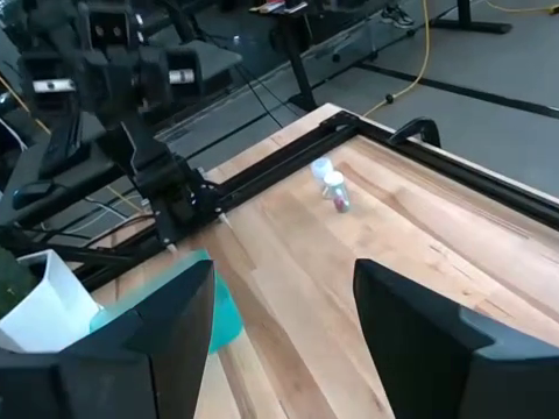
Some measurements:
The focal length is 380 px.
**What distance separates the surface at <106, 318> from the camera, in centimeters? Return JSON.**
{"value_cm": 49.2}

**I want the one farther from the camera, the surface at <245, 90> or the surface at <306, 190>. Return JSON.**
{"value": "surface at <245, 90>"}

**Which one is farther, camera-wise: the surface at <91, 77> or the surface at <448, 224>? Return JSON.**
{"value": "surface at <448, 224>"}

**How far is the surface at <80, 83> from where the picture was taken, in centimeters? Return JSON.**
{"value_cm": 36.2}

**Give the depth of the surface at <305, 98> relative to the camera. Use centimeters. Return JSON.**
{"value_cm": 280.1}

